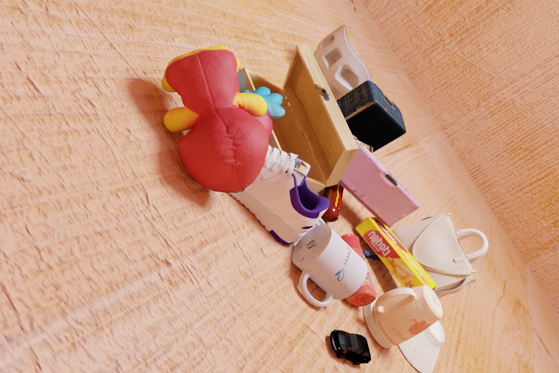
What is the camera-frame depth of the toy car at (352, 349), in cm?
83.2
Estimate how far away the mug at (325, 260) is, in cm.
85.4
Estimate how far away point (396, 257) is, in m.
1.103
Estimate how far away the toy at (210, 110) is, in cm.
74.0
